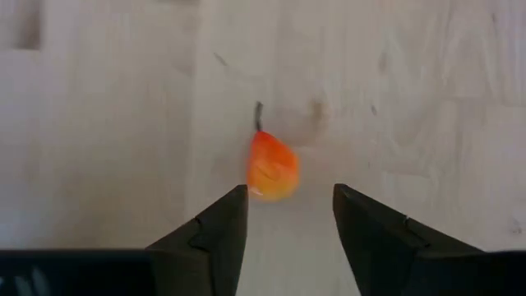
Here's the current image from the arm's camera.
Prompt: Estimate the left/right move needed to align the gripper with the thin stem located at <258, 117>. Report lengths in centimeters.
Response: 1.4 left

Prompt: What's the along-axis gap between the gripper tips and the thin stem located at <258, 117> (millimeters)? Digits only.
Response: 59

